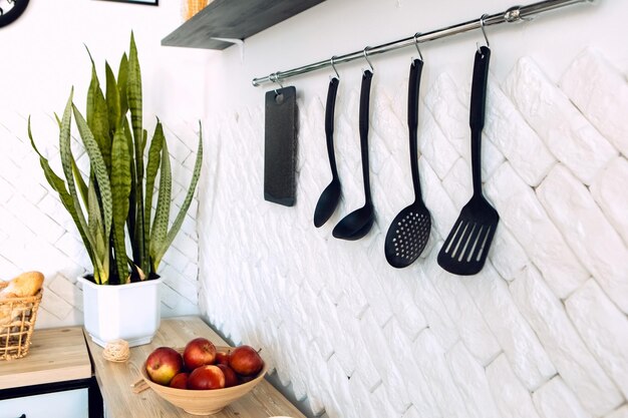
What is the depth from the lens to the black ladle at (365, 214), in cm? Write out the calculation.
Edge pixels: (371, 72), (339, 239)
True span parallel to the image plane ≈ 29.5 cm
Apparent span = √((371 − 339)² + (239 − 72)²) = 170 px
Focal length ≈ 590 px
Distance = focal length × true span ÷ apparent span = 590 × 29.5 ÷ 170 = 102.4 cm
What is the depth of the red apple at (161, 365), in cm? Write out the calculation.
Edge pixels: (163, 346), (163, 385)
True span parallel to the image plane ≈ 8.0 cm
Apparent span = 385 − 346 = 39 px
Distance = focal length × true span ÷ apparent span = 590 × 8.0 ÷ 39 = 121.0 cm
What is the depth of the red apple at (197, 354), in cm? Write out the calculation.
Edge pixels: (182, 354), (216, 354)
True span parallel to the image plane ≈ 7.2 cm
Apparent span = 216 − 182 = 34 px
Distance = focal length × true span ÷ apparent span = 590 × 7.2 ÷ 34 = 124.9 cm
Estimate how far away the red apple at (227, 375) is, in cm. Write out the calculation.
Edge pixels: (222, 364), (230, 387)
True span parallel to the image plane ≈ 5.0 cm
Apparent span = √((230 − 222)² + (387 − 364)²) = 24 px
Distance = focal length × true span ÷ apparent span = 590 × 5.0 ÷ 24 = 122.9 cm
